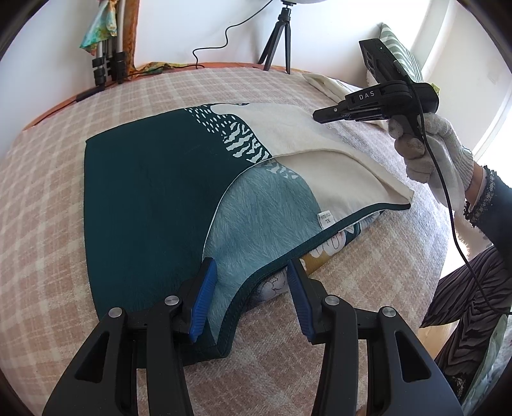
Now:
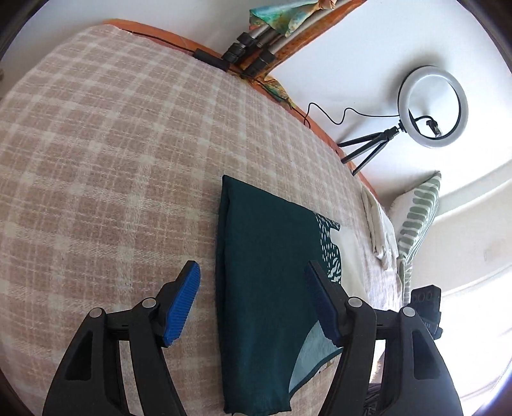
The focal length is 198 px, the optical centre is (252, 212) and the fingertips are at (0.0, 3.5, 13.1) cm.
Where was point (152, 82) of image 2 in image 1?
[50, 138]
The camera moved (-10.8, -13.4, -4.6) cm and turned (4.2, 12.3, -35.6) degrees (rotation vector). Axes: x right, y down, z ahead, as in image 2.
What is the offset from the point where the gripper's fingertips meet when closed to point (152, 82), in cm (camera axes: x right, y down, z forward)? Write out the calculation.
Match in image 1: (50, 138)
Lens distortion: too large to triangulate
Depth ≈ 16.7 cm
Right of the camera ≈ -11.4 cm
Down from the camera ≈ -14.8 cm
Offset = (right, down, depth) - fingertips = (-11.4, -14.8, 16.7) - (0.0, 3.5, 13.1) = (-11.4, -18.3, 3.6) cm
If I closed now, would that point be between the fingertips? no
